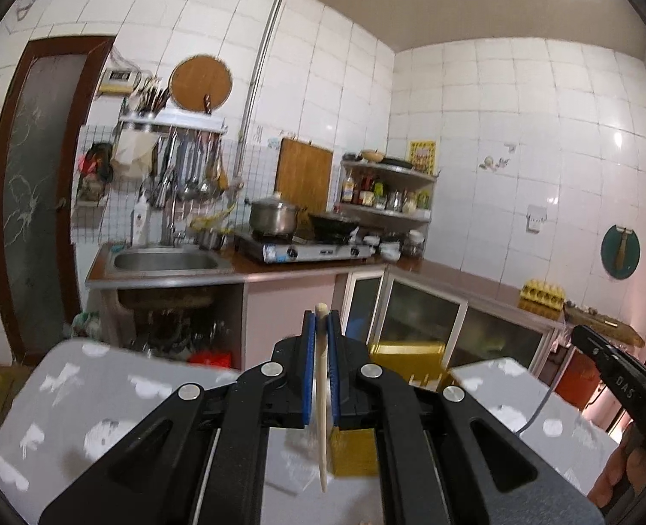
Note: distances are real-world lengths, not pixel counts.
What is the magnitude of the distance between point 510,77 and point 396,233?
1.65 meters

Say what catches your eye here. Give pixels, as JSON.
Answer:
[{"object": "chopstick", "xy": [321, 410]}]

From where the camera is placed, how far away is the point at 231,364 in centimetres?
115.8

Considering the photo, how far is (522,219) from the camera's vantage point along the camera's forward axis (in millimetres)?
1390

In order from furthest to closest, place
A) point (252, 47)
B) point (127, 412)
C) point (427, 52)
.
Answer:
1. point (427, 52)
2. point (252, 47)
3. point (127, 412)

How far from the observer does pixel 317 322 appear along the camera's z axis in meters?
0.12

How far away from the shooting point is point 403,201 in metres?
1.87

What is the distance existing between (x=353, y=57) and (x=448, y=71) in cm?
82.1

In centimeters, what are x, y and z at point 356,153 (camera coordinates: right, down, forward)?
(27.0, -86.5, 197.9)

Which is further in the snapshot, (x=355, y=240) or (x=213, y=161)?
(x=355, y=240)

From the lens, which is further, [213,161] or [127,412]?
[213,161]

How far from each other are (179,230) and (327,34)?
1.78 m

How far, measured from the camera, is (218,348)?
1256 mm

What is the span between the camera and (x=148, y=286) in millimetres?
736

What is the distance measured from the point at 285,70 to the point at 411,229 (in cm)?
152.0

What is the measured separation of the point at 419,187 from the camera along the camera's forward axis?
194.0 centimetres

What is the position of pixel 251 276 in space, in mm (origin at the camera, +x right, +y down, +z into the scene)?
(-275, 55, 999)

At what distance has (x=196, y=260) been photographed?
1.06 m
